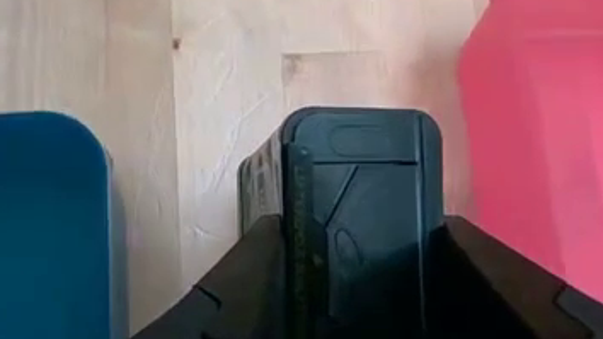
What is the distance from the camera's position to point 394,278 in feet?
0.322

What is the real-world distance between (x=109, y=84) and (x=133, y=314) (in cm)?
9.4

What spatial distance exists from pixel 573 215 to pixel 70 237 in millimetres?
215

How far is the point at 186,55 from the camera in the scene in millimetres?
238

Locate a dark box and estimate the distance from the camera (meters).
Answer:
(356, 263), 0.098 meters

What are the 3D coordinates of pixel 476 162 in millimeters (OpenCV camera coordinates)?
(76, -3, 241)

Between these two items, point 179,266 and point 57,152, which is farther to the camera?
point 179,266

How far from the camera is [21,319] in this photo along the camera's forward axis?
214 millimetres

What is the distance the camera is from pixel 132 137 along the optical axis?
0.754 feet

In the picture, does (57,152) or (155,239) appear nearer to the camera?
(57,152)

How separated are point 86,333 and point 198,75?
4.41 inches

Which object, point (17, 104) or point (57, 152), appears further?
point (17, 104)

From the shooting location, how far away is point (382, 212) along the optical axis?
0.100 metres

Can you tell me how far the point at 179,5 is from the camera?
24.1 centimetres

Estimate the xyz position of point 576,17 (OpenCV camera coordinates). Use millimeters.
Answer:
(124, -68, 244)

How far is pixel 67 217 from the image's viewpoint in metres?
0.222

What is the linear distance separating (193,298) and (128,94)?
0.177m

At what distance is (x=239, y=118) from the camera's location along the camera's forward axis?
23.7cm
